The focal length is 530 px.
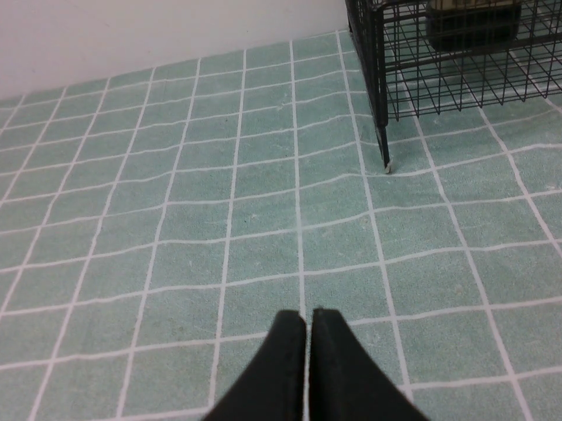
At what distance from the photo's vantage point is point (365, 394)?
7.9 centimetres

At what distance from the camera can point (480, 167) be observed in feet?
1.160

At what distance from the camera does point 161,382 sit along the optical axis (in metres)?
0.276

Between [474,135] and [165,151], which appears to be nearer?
[474,135]

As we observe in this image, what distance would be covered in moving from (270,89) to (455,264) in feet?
0.855

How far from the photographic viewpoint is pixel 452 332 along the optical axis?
265mm

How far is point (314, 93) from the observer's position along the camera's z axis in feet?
1.531

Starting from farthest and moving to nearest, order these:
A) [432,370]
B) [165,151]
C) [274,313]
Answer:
[165,151] → [274,313] → [432,370]

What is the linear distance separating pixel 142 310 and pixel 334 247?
0.397 feet

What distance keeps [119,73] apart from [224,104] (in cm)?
16.2

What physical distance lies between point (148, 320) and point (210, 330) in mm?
40

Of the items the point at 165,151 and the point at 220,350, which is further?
the point at 165,151

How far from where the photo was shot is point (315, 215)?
34.9cm

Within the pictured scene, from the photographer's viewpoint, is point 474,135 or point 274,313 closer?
point 274,313

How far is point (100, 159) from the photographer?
452mm

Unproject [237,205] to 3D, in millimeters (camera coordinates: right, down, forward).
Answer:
(-30, -3, 372)

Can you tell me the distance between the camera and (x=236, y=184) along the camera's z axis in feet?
1.281

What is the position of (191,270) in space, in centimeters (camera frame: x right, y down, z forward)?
(-5.6, 3.8, 33.3)

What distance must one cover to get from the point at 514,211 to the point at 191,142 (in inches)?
10.15

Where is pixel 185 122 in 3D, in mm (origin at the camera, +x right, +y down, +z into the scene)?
(-84, -78, 473)

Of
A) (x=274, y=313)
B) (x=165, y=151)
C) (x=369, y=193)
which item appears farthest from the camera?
(x=165, y=151)

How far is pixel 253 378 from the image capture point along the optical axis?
8.5 cm

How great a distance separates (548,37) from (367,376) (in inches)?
14.60
